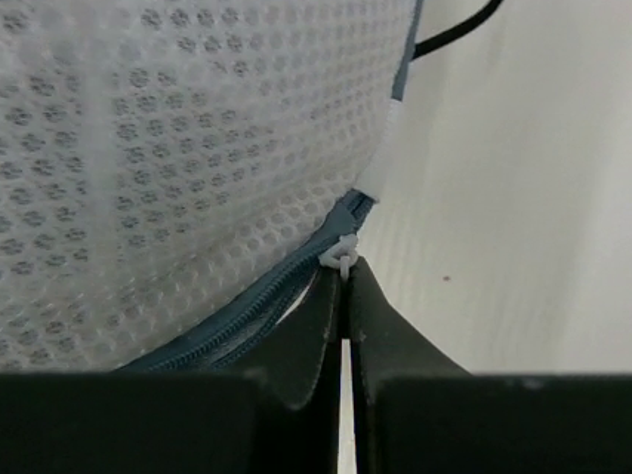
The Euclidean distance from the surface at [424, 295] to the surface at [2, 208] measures 170 mm.
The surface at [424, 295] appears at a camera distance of 228 mm.
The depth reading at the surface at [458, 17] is 218 mm.
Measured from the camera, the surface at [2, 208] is 85 mm away.
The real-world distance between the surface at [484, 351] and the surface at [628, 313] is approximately 63 mm.
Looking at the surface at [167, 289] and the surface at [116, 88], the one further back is the surface at [167, 289].
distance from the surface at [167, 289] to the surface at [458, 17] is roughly 167 mm
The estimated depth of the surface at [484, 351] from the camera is 232 mm.
